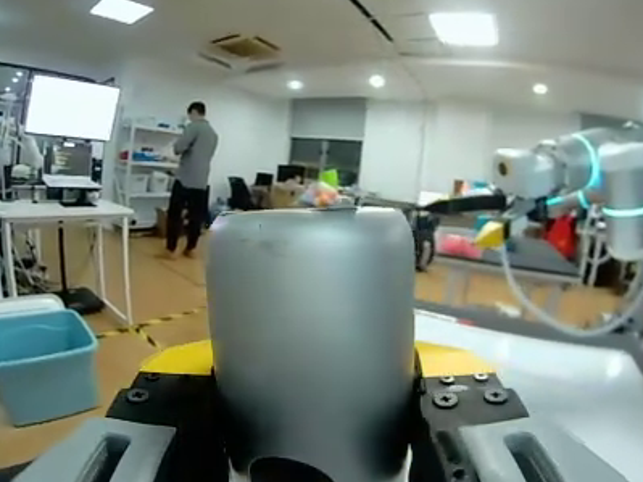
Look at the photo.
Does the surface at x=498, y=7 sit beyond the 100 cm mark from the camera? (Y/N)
Y.

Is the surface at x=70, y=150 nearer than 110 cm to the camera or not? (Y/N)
N.

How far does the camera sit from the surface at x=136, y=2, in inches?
94.6 in.

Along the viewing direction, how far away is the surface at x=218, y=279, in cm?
7.8 cm.

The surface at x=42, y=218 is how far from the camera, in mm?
1233 mm.

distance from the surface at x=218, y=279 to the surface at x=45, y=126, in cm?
219.9 cm.

